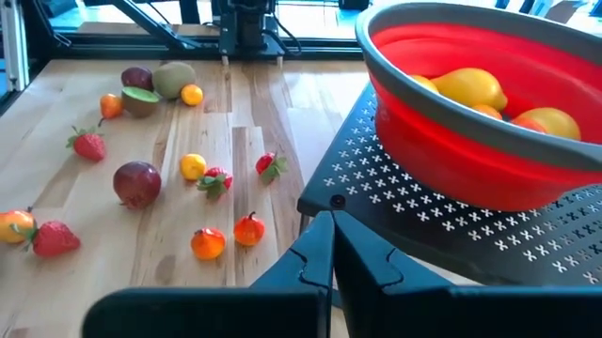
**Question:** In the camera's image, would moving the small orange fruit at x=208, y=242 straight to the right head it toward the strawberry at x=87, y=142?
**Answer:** No.

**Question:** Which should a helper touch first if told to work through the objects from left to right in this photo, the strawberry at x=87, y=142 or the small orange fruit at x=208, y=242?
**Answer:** The strawberry.

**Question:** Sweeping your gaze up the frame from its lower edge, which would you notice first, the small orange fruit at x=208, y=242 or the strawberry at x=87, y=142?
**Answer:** The small orange fruit.

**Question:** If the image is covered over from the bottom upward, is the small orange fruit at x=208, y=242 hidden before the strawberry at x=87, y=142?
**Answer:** Yes.

